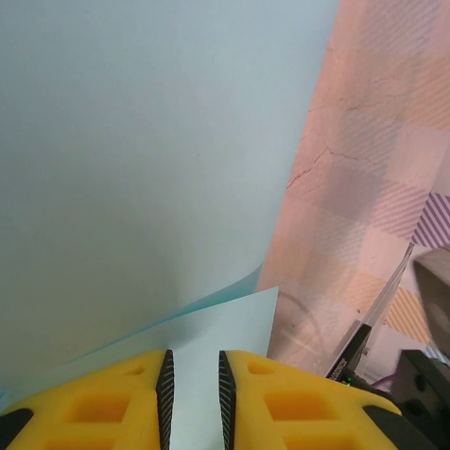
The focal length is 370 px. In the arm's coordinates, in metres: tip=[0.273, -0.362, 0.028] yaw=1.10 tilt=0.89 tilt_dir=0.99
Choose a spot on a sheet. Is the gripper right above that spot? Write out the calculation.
Sheet: at (122, 170)
Where the gripper would land: (168, 350)
Error right in the image ≈ -0.009 m
Error up in the image ≈ 0.053 m
Image right, in the arm's axes = (cos(yaw), sin(yaw)) = (cos(1.10), sin(1.10)) = (0.454, 0.891)
Image up, in the arm's axes = (-sin(yaw), cos(yaw)) = (-0.891, 0.454)
Move = error right · image right + error up · image up = -0.009 · (0.454, 0.891) + 0.053 · (-0.891, 0.454) = (-0.051, 0.016) m
New position = tip + move = (0.273, -0.362) + (-0.051, 0.016) = (0.222, -0.346) m
Length of the move = √((-0.051)² + 0.016²) = 0.053 m
Lined up (within 0.02 m)? 0.053 ≥ 0.02, so no
